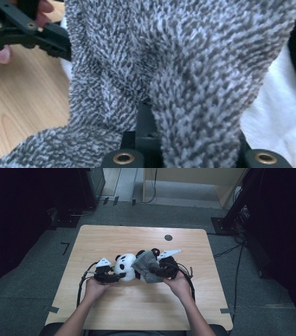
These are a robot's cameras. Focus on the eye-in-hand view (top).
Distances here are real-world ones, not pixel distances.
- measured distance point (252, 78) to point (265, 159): 2.4 centimetres
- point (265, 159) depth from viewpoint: 7.3 centimetres
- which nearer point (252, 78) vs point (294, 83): Point (252, 78)
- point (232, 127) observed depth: 6.9 centimetres
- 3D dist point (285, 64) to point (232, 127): 9.6 centimetres
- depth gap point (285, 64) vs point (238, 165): 7.1 centimetres
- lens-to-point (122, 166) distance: 7.0 centimetres
